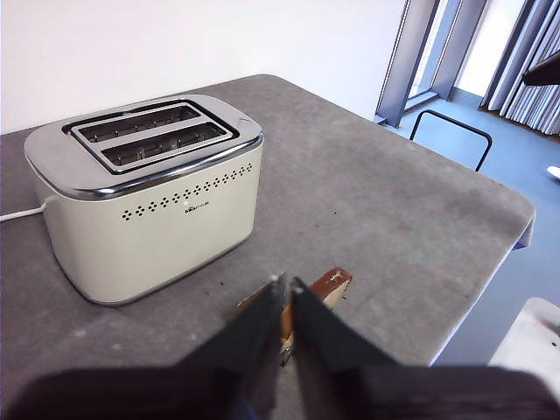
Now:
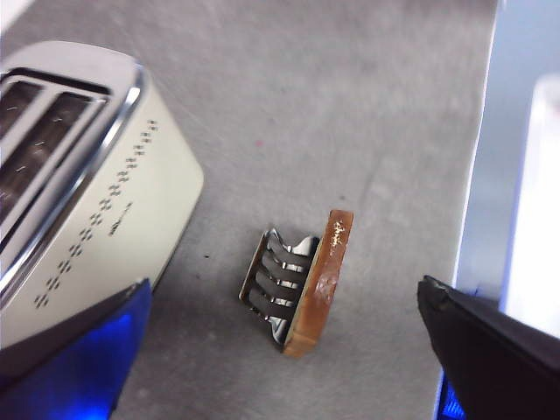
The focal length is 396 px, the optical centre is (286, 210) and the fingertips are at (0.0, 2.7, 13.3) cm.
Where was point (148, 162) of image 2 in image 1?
[232, 186]
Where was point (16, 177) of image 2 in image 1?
[153, 149]
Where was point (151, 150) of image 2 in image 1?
[238, 181]
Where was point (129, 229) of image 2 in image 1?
[196, 219]
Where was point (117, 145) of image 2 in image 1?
[224, 161]
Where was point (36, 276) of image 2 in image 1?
[136, 197]
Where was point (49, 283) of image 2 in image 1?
[139, 208]
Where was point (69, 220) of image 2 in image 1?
[172, 182]
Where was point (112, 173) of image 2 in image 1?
[212, 175]
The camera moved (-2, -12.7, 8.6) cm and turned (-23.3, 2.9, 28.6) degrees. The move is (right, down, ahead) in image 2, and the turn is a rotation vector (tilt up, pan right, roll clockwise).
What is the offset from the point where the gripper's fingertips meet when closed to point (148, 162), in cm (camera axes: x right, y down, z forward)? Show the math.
In image 1: (232, 186)
Lens distortion: small
Corrected for the turn = (232, 186) rotated by (23.3, -2.9, -28.6) degrees = (158, 56)
Disparity in y = 56 − 162 = -106 px
Pixels from centre = 56 − 210 = -154 px
Depth = (focal length × move down − pixels from centre × move ahead) ÷ disparity = (396 × (-12.7) − (-154) × 8.6) ÷ (-106) = (-5029.2 − (-1324.4)) ÷ (-106) = -3704.8 ÷ (-106) = 35.0 cm
Right of the camera = (x − centre x) × depth ÷ focal length = (148 − 286) × 35.0 ÷ 396 = -12.2 cm
Down from the camera = (y − centre y) × depth ÷ focal length = (162 − 210) × 35.0 ÷ 396 = -4.2 cm
From the fingertips = (right, down, depth) − fingertips = (-12.2, -4.2, 35.0) − (0.0, 2.7, 13.3) = (-12.2, -6.9, 21.7) cm
If I closed now, would that point be between the fingertips? no
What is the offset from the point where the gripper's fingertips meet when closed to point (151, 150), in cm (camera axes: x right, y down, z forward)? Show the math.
In image 1: (238, 181)
Lens distortion: small
Corrected for the turn = (238, 181) rotated by (23.3, -2.9, -28.6) degrees = (160, 48)
Disparity in y = 48 − 150 = -102 px
Pixels from centre = 48 − 210 = -162 px
Depth = (focal length × move down − pixels from centre × move ahead) ÷ disparity = (396 × (-12.7) − (-162) × 8.6) ÷ (-102) = (-5029.2 − (-1393.2)) ÷ (-102) = -3636 ÷ (-102) = 35.6 cm
Right of the camera = (x − centre x) × depth ÷ focal length = (151 − 286) × 35.6 ÷ 396 = -12.1 cm
Down from the camera = (y − centre y) × depth ÷ focal length = (150 − 210) × 35.6 ÷ 396 = -5.4 cm
From the fingertips = (right, down, depth) − fingertips = (-12.1, -5.4, 35.6) − (0.0, 2.7, 13.3) = (-12.1, -8.1, 22.3) cm
If I closed now, would that point be between the fingertips? no
